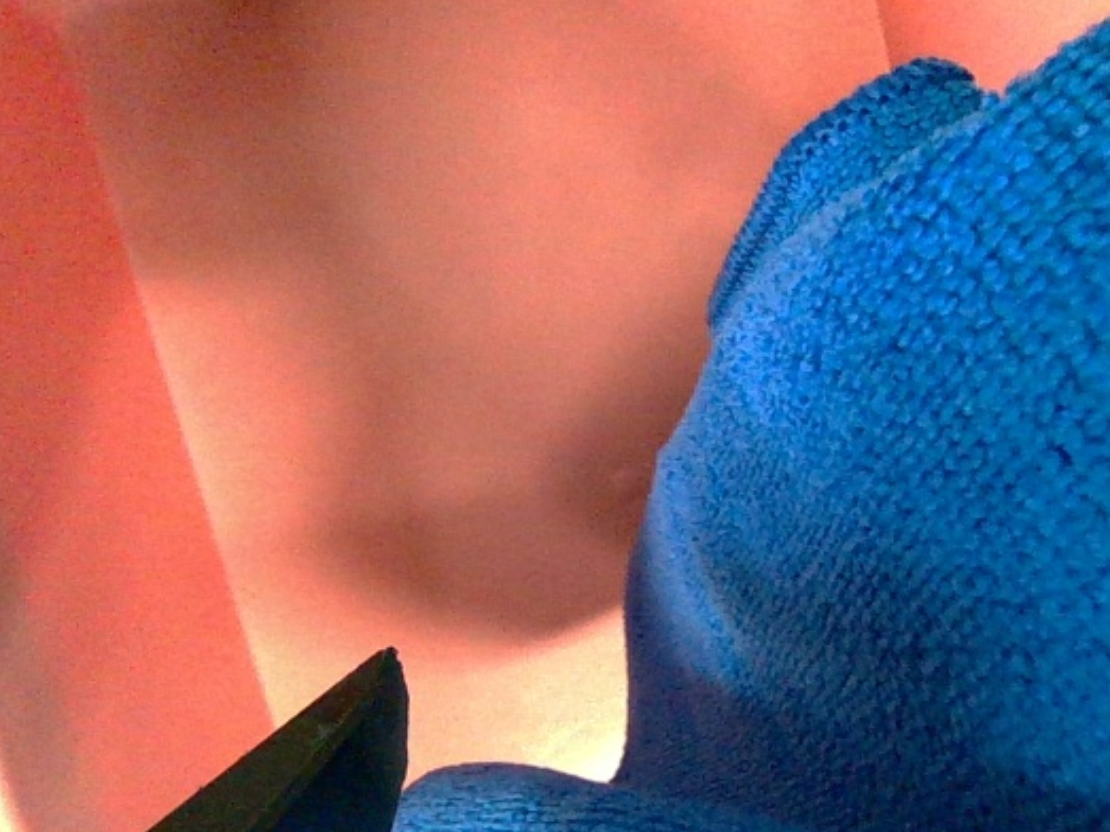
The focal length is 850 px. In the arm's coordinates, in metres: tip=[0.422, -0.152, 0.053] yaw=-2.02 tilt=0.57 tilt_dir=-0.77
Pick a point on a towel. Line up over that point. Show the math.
Towel: at (1013, 489)
Going straight down, the gripper lands at: (739, 668)
Offset right in the image: about 0.009 m
Offset up in the image: about 0.021 m
Image right, in the arm's axes = (cos(yaw), sin(yaw)) = (cos(-2.02), sin(-2.02)) = (-0.434, -0.901)
Image up, in the arm's axes = (-sin(yaw), cos(yaw)) = (0.901, -0.434)
Move = offset right * image right + offset up * image up = 0.009 * (-0.434, -0.901) + 0.021 * (0.901, -0.434) = (0.015, -0.017) m
New position = tip + move = (0.422, -0.152) + (0.015, -0.017) = (0.437, -0.169) m
Distance to move = sqrt(0.015^2 + (-0.017)^2) = 0.023 m
Lined up before the move (within 0.02 m)? 0.023 >= 0.02, so no
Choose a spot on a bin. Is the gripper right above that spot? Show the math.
Bin: at (417, 276)
Going straight down, the gripper lands at: (739, 668)
Offset right in the image: about -0.051 m
Offset up in the image: about 0.078 m
Image right, in the arm's axes = (cos(yaw), sin(yaw)) = (cos(-2.02), sin(-2.02)) = (-0.434, -0.901)
Image up, in the arm's axes = (-sin(yaw), cos(yaw)) = (0.901, -0.434)
Move = offset right * image right + offset up * image up = -0.051 * (-0.434, -0.901) + 0.078 * (0.901, -0.434) = (0.092, 0.012) m
New position = tip + move = (0.422, -0.152) + (0.092, 0.012) = (0.514, -0.140) m
Distance to move = sqrt(0.092^2 + 0.012^2) = 0.093 m
Lined up (within 0.02 m)? 0.093 >= 0.02, so no
